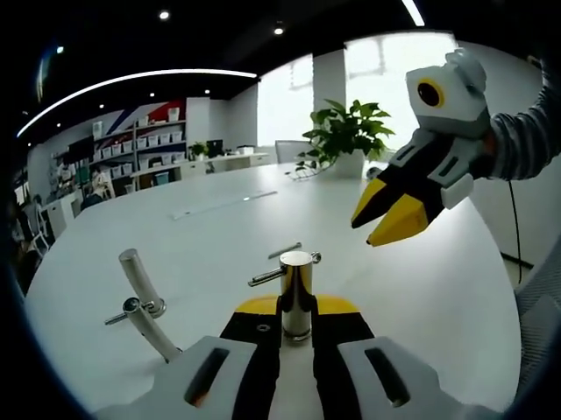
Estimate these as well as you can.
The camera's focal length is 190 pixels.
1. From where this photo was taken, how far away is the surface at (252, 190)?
551 mm.
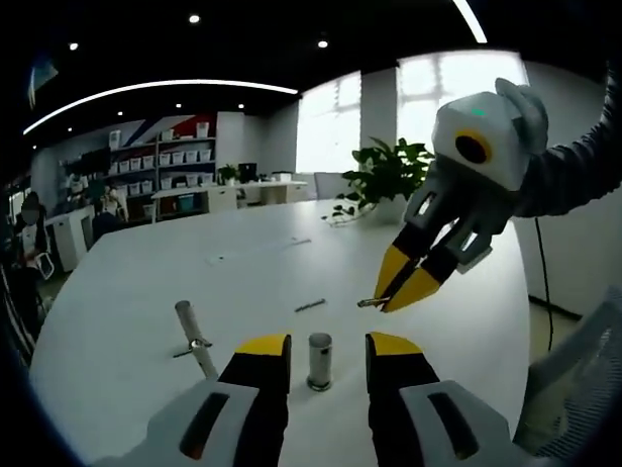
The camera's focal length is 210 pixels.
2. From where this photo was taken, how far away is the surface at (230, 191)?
2767 mm.
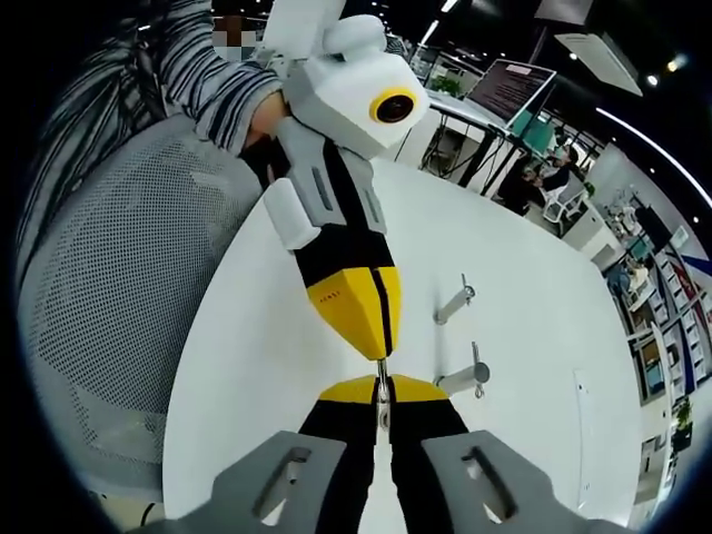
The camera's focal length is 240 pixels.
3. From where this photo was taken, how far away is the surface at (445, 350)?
247 mm.
